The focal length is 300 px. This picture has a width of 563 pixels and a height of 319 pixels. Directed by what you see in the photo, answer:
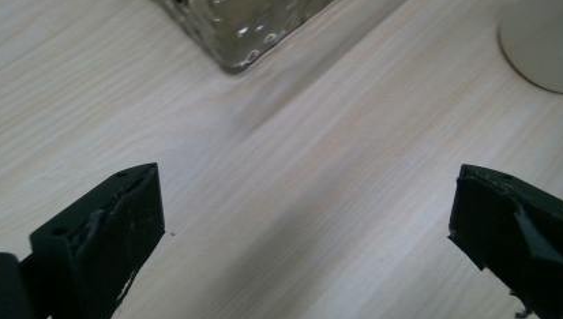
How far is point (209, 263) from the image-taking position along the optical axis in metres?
0.155

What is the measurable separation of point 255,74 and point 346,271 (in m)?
0.130

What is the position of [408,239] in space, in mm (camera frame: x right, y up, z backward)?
(71, -45, -166)

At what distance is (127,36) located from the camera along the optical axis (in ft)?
0.633

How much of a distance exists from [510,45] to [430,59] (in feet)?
0.202

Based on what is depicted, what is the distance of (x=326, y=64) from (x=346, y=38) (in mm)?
26

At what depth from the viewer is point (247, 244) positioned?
6.28 inches

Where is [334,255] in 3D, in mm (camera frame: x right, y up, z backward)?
(29, -52, -161)

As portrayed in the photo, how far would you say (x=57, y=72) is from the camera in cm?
18.2

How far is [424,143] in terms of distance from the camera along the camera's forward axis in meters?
0.184

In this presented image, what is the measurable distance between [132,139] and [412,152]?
168 mm

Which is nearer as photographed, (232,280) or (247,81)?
(232,280)

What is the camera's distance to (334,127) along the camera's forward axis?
183mm

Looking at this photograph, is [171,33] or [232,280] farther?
[171,33]

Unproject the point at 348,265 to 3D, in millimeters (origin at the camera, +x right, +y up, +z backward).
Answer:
(36, -57, -160)

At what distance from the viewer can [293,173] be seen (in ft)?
0.567

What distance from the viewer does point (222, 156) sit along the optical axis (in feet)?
0.568

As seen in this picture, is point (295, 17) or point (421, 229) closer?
point (421, 229)

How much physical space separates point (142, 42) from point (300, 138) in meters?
0.122

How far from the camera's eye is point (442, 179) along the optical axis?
0.583 ft

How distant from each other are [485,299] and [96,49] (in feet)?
0.901
